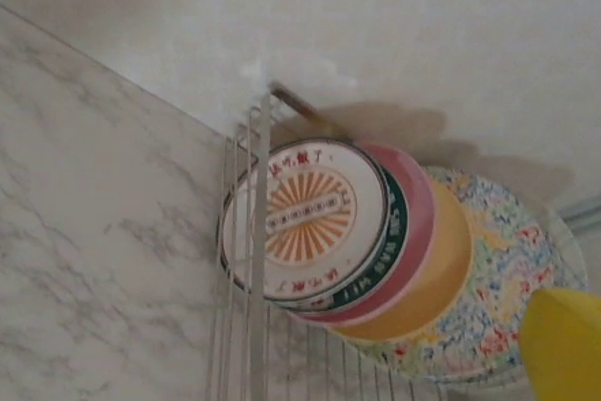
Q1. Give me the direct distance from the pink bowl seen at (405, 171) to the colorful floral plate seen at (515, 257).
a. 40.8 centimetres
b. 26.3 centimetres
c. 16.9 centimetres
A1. c.

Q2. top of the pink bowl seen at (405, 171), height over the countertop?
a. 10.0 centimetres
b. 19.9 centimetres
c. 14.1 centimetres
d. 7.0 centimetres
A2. b.

